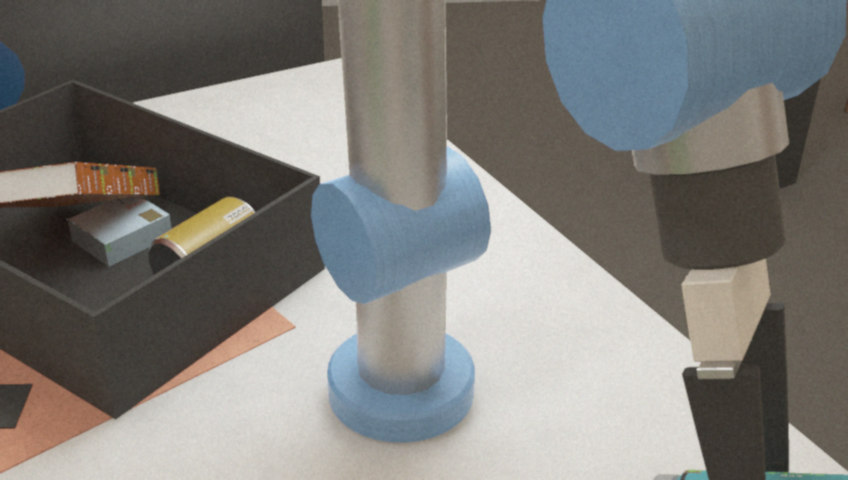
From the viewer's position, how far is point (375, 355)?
36.87 inches

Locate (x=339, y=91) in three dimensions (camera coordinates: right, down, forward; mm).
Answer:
(-125, -221, 1558)

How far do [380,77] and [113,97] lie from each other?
58.3 centimetres

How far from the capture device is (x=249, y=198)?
3.898ft

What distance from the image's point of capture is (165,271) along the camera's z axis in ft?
3.151

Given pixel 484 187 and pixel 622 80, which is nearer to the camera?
pixel 622 80

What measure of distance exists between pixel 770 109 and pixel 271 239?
636 mm

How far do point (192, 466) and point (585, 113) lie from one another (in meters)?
0.537

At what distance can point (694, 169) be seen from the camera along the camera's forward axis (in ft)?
1.762

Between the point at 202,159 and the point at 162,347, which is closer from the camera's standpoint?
the point at 162,347

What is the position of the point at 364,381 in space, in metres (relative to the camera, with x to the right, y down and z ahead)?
(-0.055, 0.131, 0.968)

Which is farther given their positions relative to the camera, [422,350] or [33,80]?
[33,80]

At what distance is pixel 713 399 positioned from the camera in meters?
0.558

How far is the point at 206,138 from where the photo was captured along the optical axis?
1.185m

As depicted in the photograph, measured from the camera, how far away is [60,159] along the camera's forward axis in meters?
1.318

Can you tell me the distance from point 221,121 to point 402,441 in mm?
687

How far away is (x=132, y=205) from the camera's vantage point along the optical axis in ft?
3.996
